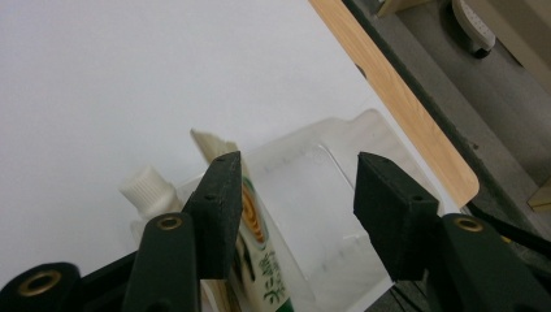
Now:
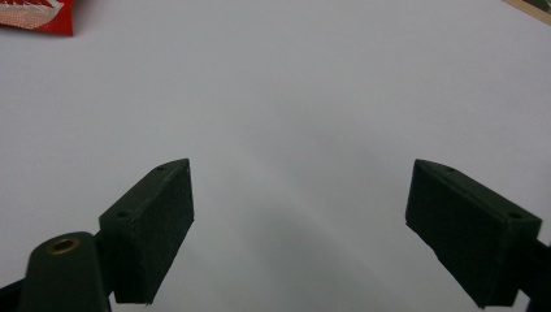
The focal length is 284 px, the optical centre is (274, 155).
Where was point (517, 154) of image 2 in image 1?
[243, 123]
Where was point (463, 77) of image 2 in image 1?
[250, 73]
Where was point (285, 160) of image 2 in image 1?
[97, 85]
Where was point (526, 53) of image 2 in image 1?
[313, 72]
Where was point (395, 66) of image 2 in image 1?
[208, 55]
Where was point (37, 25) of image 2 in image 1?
out of view
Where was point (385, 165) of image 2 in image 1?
[153, 104]
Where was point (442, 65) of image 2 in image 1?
[242, 63]
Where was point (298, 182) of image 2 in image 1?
[97, 98]
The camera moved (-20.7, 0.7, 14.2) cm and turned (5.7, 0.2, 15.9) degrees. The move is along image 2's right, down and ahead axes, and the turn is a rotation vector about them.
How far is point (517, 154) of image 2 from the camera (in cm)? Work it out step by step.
In image 1: (243, 123)
Lens distortion: small
With the camera's turn undone = (243, 123) rotated by (-5.7, -0.2, -15.9) degrees = (238, 161)
Disparity in x = 238 - 517 = -279 px
Pixels from centre = 238 - 274 = -36 px
Depth = (focal length * move right - pixels from centre * move ahead) / disparity = (284 * (-20.7) - (-36) * 14.2) / (-279) = (-5878.8 - (-511.2)) / (-279) = -5367.6 / (-279) = 19.2 cm
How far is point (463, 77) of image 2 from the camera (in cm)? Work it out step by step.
In image 1: (250, 73)
Lens distortion: small
With the camera's turn undone = (250, 73) rotated by (-5.7, -0.2, -15.9) degrees = (232, 112)
Disparity in x = 232 - 463 = -231 px
Pixels from centre = 232 - 274 = -42 px
Depth = (focal length * move right - pixels from centre * move ahead) / disparity = (284 * (-20.7) - (-42) * 14.2) / (-231) = (-5878.8 - (-596.4)) / (-231) = -5282.4 / (-231) = 22.9 cm
